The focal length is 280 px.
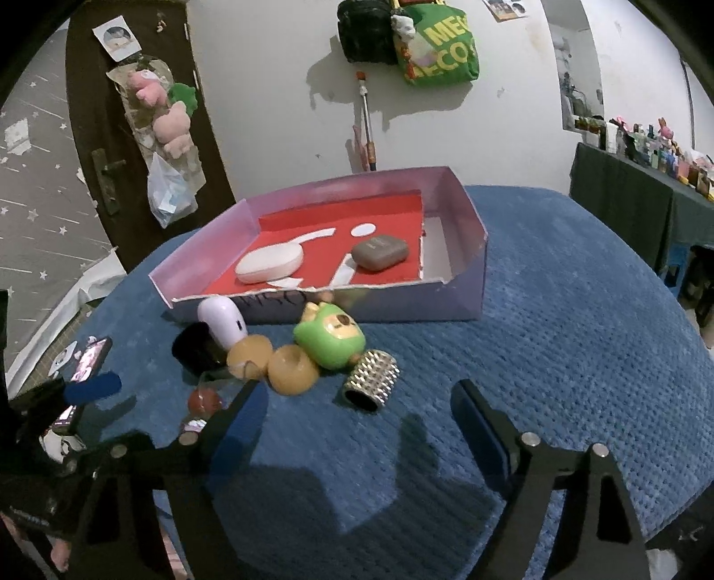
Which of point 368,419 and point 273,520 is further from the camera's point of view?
point 368,419

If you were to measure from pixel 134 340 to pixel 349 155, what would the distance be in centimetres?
118.3

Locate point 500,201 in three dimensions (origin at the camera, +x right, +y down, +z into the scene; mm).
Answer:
(229, -174, 371)

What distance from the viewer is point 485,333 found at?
18.0 centimetres

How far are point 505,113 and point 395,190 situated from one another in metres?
1.077

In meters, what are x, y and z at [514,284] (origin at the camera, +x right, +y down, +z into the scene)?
(0.137, -0.022, 0.212)

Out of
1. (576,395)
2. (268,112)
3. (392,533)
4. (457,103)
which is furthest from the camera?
(268,112)

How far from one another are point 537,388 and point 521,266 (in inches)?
5.53

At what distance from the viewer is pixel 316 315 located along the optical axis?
17.6 cm

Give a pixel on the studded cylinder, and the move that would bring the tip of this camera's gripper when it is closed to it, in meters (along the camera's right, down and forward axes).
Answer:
[371, 379], offset (0.007, 0.002, 0.018)

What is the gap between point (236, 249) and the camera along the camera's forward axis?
370 millimetres

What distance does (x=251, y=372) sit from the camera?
167 mm

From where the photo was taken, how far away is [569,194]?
101.5 centimetres

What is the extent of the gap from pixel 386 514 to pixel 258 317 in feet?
0.599

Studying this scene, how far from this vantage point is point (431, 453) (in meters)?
0.126

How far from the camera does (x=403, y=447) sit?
0.132 m

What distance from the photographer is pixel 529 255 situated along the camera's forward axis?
9.57 inches

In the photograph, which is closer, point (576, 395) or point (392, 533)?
point (392, 533)
